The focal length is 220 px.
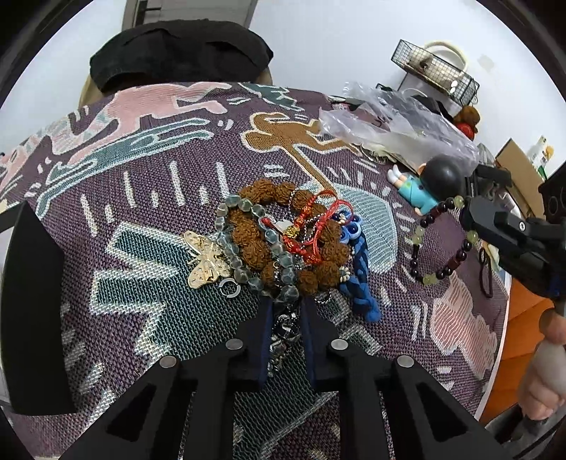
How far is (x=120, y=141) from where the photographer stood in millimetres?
181

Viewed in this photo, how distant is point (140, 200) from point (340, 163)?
0.757 feet

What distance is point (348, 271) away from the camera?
0.500ft

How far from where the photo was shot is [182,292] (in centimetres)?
12.1

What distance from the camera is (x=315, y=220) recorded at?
0.16 metres

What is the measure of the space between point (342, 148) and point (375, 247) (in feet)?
0.57

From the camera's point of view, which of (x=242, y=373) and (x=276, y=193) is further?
(x=276, y=193)

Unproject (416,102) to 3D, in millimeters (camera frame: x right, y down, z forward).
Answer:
(237, -259, 275)

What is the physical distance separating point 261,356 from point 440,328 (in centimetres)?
18.0

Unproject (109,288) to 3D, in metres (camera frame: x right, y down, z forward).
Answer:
(-0.114, 0.027, 0.105)

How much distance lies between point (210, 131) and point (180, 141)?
41mm

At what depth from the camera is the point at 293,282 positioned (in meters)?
0.12

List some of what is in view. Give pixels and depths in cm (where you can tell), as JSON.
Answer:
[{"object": "black box", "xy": [32, 311]}, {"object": "blue braided cord", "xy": [357, 272]}, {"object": "woven blanket", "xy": [142, 198], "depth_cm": 14.9}, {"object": "black jacket", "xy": [177, 50]}]

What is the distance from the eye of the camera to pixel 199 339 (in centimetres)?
10.9

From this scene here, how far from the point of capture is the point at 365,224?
8.02 inches

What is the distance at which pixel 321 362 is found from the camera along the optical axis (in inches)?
2.69

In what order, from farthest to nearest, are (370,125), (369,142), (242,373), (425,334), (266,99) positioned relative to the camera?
1. (266,99)
2. (370,125)
3. (369,142)
4. (425,334)
5. (242,373)

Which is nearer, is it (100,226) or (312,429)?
(312,429)
